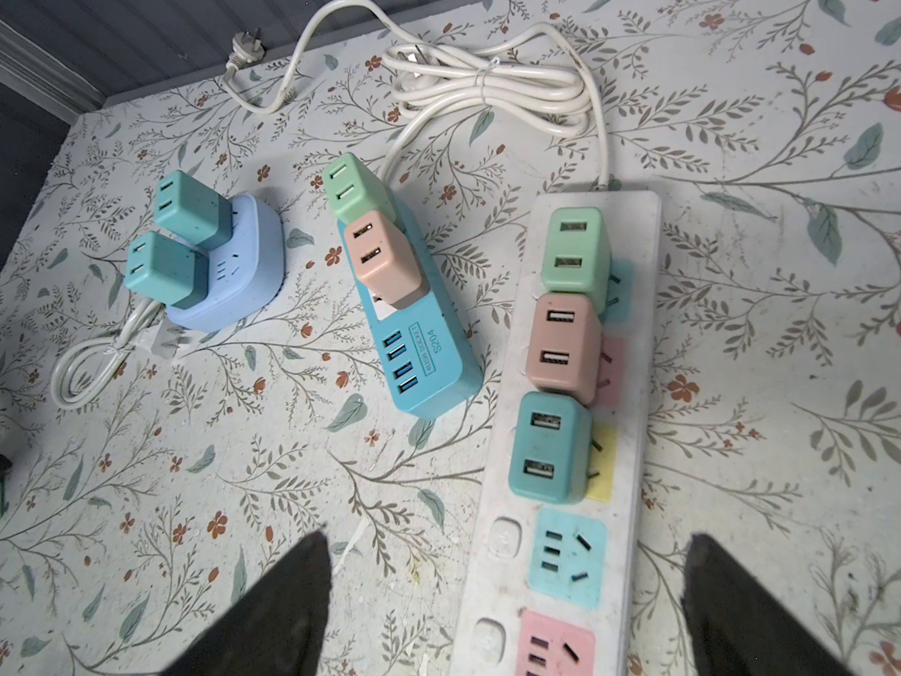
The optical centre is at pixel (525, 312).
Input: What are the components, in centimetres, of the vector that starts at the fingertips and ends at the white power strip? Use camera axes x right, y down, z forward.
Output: (3.4, 7.3, 10.0)
